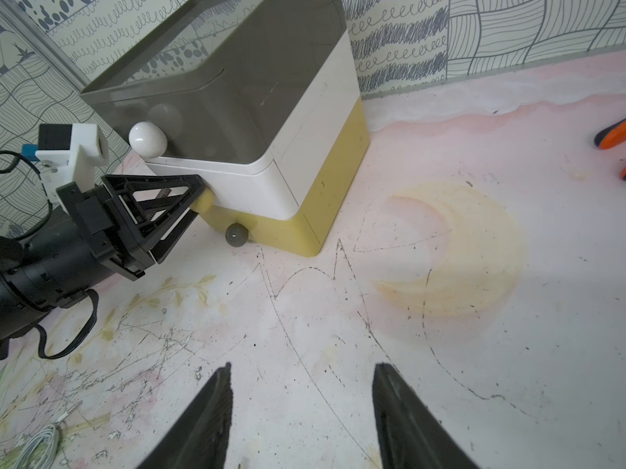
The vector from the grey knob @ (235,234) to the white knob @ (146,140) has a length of 135 millimetres.
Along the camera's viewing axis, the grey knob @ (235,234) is 315 millimetres out.
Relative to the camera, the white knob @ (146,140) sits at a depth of 211 millimetres.
